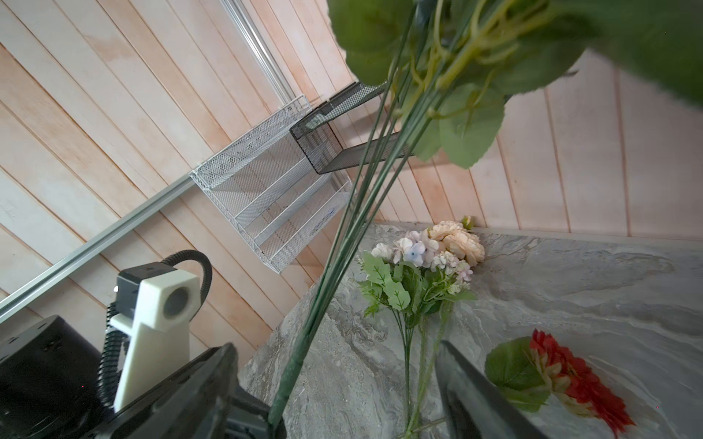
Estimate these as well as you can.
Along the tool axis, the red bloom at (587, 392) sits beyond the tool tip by 77 mm.
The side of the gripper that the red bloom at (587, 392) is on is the right.
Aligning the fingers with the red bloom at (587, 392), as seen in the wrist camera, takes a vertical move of 165 mm down.
